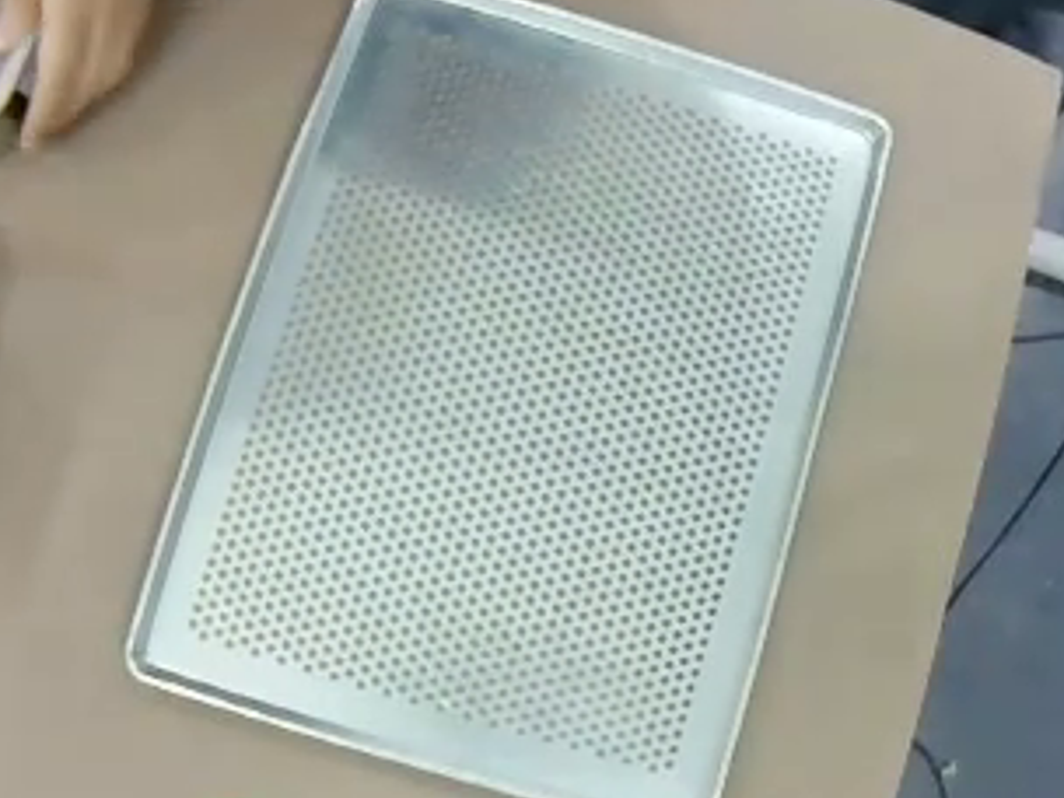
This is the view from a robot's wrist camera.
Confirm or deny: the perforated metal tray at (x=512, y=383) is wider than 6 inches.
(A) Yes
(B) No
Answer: A
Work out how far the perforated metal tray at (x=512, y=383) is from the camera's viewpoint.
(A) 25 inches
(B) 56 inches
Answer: A
